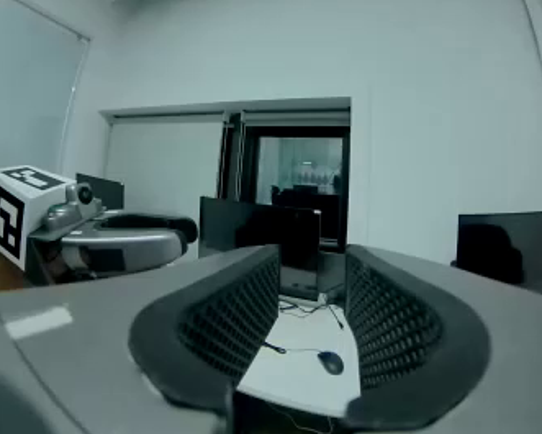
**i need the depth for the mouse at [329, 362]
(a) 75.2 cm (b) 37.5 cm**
a

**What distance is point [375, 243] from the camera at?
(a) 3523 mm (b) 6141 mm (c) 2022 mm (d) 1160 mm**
d

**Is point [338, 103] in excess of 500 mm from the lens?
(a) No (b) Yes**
b

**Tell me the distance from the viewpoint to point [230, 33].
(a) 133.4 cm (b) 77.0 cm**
a

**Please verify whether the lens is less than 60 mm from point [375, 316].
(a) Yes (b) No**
b

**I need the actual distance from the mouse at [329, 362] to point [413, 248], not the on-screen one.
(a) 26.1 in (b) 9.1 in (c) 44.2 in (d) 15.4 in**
a

